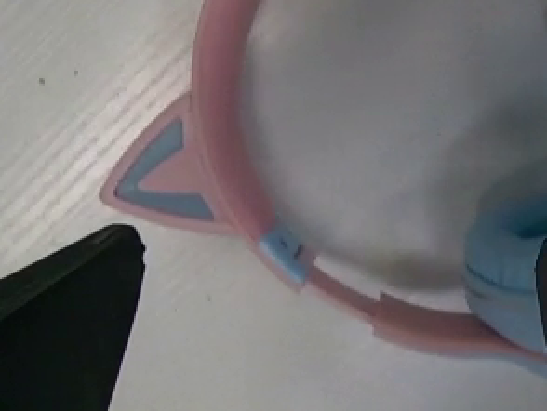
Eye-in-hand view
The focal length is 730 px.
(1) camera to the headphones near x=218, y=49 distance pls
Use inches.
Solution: 10.0in
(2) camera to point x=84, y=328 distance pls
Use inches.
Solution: 5.1in
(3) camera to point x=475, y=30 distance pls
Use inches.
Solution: 10.6in
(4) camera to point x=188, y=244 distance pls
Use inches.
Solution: 11.6in
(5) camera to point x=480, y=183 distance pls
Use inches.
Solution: 11.2in
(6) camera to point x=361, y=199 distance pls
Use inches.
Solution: 11.3in
